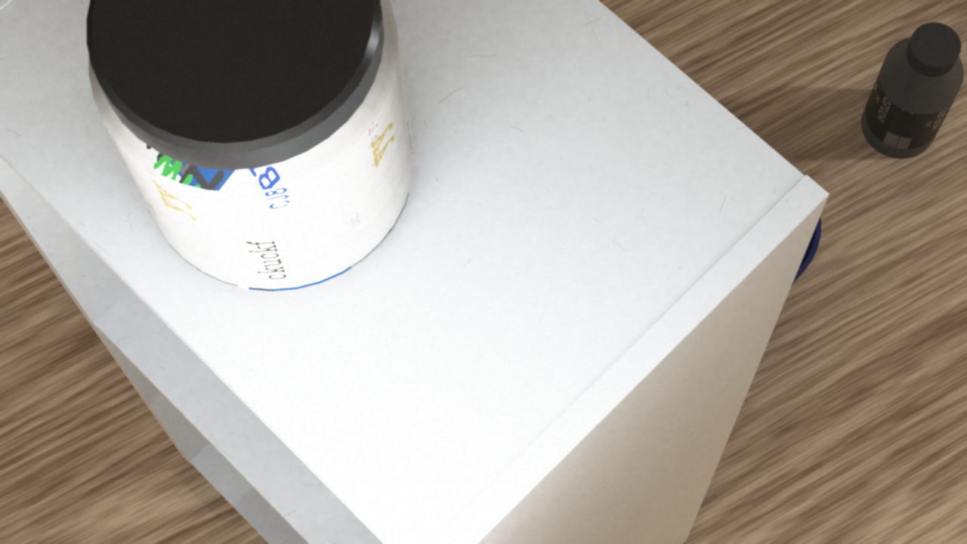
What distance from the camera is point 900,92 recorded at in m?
1.072

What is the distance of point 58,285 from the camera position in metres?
1.123

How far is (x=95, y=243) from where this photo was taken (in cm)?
56.9

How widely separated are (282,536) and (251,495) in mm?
32

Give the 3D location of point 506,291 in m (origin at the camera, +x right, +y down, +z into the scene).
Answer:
(0.007, 0.006, 0.560)

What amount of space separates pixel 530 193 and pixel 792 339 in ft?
1.845

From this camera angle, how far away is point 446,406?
0.547m

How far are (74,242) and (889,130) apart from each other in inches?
22.24

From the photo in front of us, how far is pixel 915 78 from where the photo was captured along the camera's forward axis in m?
1.061

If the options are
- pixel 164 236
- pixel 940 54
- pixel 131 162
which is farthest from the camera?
pixel 940 54

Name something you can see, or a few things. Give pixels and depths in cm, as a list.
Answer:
- bottle (913, 91): 106.7 cm

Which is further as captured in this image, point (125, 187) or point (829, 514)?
point (829, 514)

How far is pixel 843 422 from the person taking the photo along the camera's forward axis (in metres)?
1.081

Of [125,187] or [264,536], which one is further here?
[264,536]

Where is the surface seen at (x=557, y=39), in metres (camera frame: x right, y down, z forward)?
(0.025, -0.078, 0.592)

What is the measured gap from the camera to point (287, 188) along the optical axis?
48.5cm

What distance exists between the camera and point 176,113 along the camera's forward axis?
18.44 inches

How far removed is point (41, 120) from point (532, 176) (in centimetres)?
16.4
